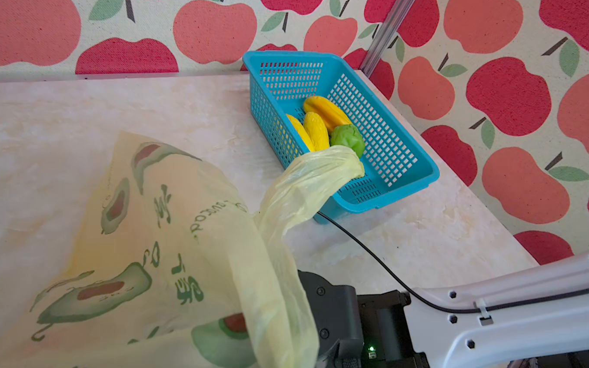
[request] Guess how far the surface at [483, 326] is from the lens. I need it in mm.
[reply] About 213 mm
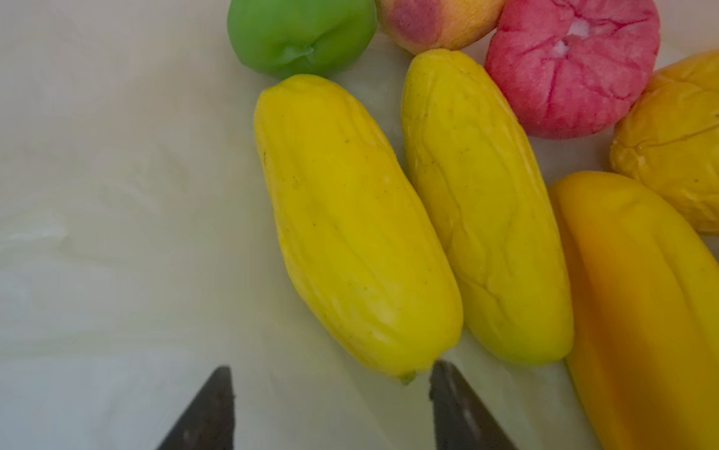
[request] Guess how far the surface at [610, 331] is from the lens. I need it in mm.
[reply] About 157 mm
